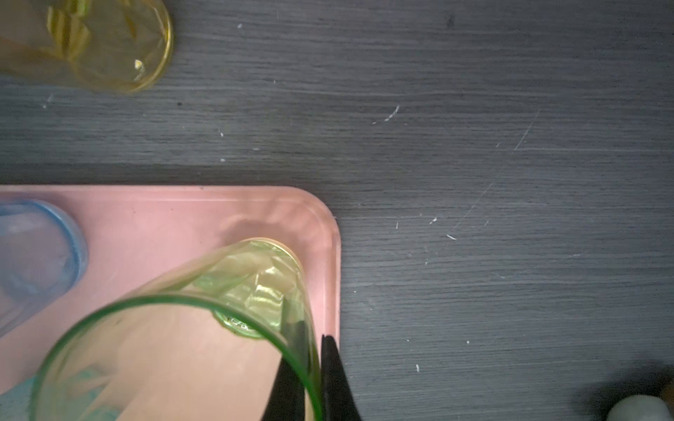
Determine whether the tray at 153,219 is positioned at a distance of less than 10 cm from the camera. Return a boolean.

False

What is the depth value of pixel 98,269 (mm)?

150

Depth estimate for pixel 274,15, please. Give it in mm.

135

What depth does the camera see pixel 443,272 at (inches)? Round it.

7

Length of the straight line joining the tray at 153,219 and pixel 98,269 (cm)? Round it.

5

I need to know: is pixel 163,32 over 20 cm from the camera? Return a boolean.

False

